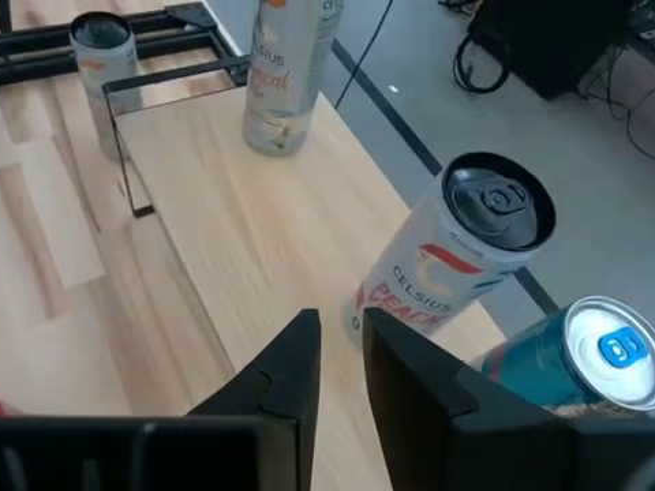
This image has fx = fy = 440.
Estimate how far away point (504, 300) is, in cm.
156.1
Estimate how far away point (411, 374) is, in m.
0.072
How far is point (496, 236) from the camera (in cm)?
19.2
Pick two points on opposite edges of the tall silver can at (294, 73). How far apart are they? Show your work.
Real size ~ 5.2 cm
Endpoints: (251, 61), (319, 81)
Apparent size = sqrt((319 - 251)**2 + (81 - 61)**2) = 71 px
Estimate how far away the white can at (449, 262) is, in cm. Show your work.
Real size ~ 5.1 cm
Endpoints: (406, 219), (481, 294)
Apparent size = sqrt((481 - 406)**2 + (294 - 219)**2) = 106 px
Distance = focal length * real size / apparent size = 440 * 5.1 / 106 = 21.2 cm
